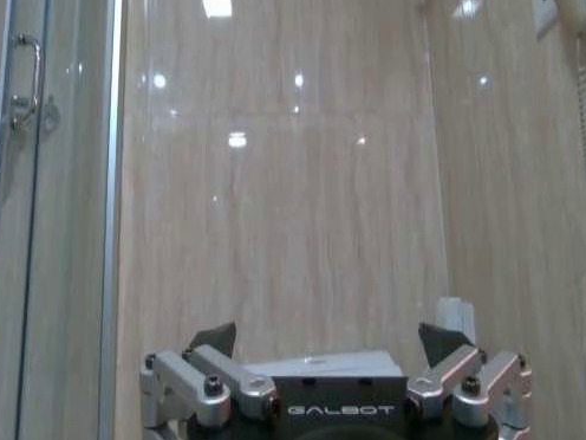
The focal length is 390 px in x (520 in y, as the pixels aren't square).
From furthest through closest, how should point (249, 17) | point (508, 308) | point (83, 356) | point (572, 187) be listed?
1. point (249, 17)
2. point (83, 356)
3. point (508, 308)
4. point (572, 187)

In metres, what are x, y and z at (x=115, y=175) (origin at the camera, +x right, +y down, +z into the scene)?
(-0.535, -0.102, 1.176)

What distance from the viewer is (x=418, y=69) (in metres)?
1.314

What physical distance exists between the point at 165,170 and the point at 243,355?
49.0 cm

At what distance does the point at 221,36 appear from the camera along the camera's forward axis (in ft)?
4.216

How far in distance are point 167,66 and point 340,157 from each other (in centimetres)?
61.1

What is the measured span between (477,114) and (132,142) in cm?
103.0

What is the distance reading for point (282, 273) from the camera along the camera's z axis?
3.905 ft

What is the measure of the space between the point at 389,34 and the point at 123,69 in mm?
897

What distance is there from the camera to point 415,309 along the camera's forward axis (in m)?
1.196

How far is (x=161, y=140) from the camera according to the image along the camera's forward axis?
122.4cm

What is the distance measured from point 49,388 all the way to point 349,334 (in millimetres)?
850

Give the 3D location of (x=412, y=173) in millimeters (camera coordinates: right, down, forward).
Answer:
(404, -119, 1262)

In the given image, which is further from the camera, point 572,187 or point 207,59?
point 207,59

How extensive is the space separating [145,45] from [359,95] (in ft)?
2.360

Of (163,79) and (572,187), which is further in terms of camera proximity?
(163,79)

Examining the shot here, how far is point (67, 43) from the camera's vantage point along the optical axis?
125.0 centimetres

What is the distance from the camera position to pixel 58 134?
3.938 ft

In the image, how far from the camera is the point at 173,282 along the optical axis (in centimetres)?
116.5

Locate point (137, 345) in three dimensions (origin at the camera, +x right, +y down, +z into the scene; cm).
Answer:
(-44.5, 27.0, 112.9)

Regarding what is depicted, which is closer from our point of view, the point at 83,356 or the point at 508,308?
the point at 508,308

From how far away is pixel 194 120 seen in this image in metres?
1.240

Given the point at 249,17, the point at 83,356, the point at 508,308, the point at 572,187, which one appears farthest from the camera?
the point at 249,17
